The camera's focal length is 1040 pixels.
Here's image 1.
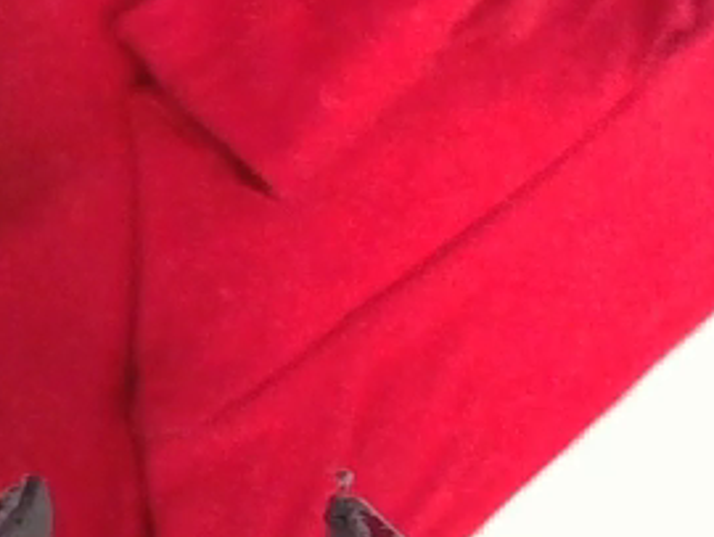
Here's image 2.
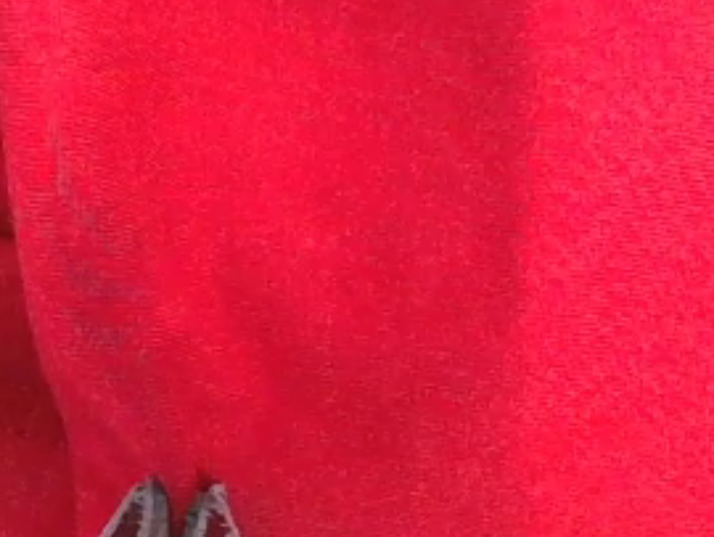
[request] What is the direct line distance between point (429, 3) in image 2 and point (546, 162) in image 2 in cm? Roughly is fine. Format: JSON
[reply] {"value_cm": 3}
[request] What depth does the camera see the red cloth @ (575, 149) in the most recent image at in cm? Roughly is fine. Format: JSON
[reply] {"value_cm": 15}
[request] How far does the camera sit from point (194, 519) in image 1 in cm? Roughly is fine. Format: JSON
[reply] {"value_cm": 25}
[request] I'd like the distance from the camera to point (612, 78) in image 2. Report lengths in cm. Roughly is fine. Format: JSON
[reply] {"value_cm": 15}
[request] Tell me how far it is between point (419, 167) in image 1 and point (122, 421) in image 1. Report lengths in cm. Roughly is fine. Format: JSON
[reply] {"value_cm": 10}
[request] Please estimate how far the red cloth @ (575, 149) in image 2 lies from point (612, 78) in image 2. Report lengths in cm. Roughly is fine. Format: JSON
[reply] {"value_cm": 1}
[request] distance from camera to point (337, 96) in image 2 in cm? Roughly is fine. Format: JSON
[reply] {"value_cm": 15}
